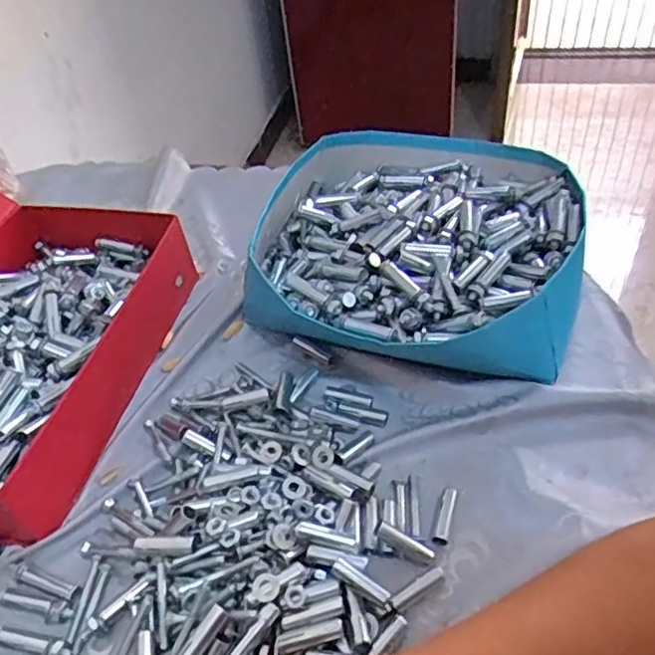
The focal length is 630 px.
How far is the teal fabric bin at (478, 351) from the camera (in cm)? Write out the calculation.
Edges: (256, 223), (583, 278)
True span: about 30.2 cm
Apparent span = sqrt((583 - 256)^2 + (278 - 223)^2) = 332 px
Depth = focal length * true span / apparent span = 630 * 30.2 / 332 = 57.3 cm
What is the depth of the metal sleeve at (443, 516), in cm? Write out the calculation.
Edges: (450, 487), (438, 544)
True span: about 4.0 cm
Apparent span = sqrt((450 - 438)^2 + (544 - 487)^2) = 58 px
Depth = focal length * true span / apparent span = 630 * 4.0 / 58 = 43.4 cm
